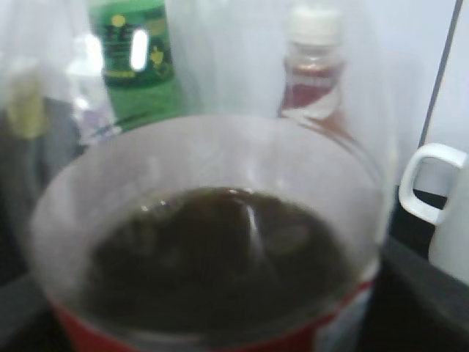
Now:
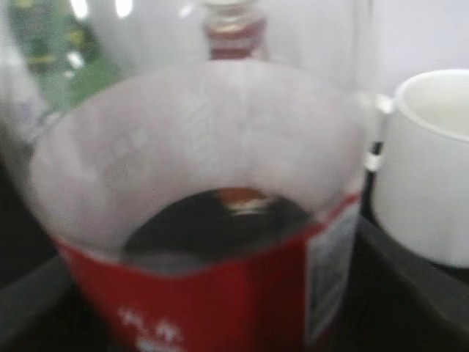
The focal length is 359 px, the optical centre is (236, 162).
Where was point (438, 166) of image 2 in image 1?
out of view
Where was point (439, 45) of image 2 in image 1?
out of view
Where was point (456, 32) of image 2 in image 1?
out of view
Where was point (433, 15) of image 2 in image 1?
out of view
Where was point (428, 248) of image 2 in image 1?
out of view
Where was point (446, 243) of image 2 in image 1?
out of view
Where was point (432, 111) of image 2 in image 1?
out of view
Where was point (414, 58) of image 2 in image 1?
out of view
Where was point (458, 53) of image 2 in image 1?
out of view
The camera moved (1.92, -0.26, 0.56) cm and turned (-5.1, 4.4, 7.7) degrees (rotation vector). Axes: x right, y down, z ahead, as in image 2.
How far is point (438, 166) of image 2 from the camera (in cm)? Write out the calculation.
Same point in image 1: out of view, so can't triangulate
Depth by eye ≈ 16.1 cm
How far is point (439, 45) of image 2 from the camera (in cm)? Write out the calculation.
Same point in image 1: out of view, so can't triangulate
Depth by eye ≈ 28.6 cm
